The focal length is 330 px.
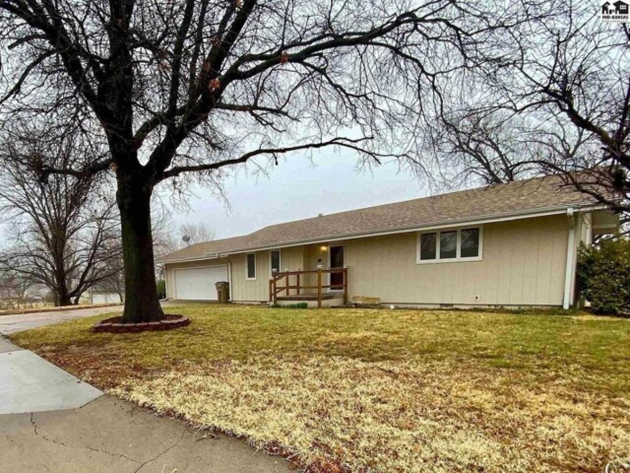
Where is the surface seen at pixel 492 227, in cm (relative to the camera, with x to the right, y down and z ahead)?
(464, -23, 873)

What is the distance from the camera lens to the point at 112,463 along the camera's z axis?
2.10 meters

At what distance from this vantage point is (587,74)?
112 inches

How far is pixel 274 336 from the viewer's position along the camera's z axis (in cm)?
576

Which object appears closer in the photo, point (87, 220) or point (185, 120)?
point (185, 120)

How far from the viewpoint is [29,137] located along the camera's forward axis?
4.41 m

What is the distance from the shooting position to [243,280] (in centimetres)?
1509

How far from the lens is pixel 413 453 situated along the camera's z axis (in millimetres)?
1983

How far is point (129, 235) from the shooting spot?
21.5ft

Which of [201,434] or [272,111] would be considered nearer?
[201,434]

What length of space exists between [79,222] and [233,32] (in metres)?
21.7

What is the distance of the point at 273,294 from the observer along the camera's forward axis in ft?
39.1

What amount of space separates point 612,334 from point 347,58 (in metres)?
6.27

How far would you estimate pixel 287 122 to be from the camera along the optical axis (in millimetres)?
6965

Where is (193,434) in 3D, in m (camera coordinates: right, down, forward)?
(-0.85, 1.39, 2.35)

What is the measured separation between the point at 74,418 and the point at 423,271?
874cm

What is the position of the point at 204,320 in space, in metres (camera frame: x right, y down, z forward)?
(-2.61, 1.98, 7.90)

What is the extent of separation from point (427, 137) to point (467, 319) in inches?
152

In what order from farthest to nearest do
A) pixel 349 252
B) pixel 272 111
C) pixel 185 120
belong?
pixel 349 252, pixel 272 111, pixel 185 120

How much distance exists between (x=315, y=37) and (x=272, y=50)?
744 mm

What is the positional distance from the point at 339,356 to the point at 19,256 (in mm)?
24268

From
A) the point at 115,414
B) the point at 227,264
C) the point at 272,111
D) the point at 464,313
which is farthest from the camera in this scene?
the point at 227,264

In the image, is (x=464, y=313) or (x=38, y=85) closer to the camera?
(x=38, y=85)
